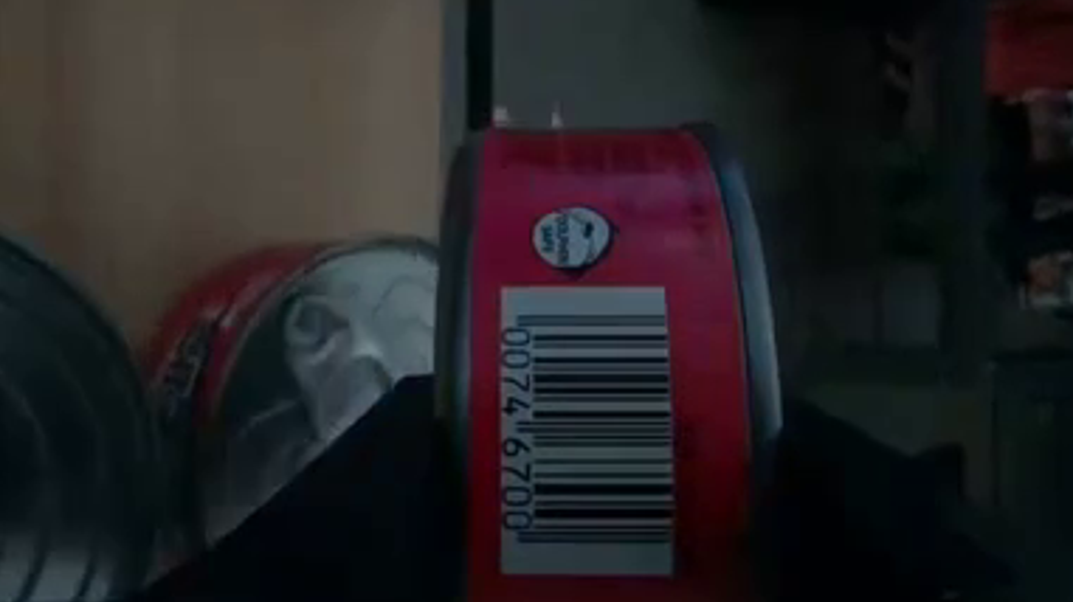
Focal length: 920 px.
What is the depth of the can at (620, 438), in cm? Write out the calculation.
Real size ≈ 3.0 cm
Edges: (457, 438), (775, 438)
Apparent size = 775 − 457 = 318 px
Distance from the camera = focal length × real size ÷ apparent size = 920 × 3.0 ÷ 318 = 8.7 cm
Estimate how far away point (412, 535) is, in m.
0.079
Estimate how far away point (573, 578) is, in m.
0.085
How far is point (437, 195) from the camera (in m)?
0.235
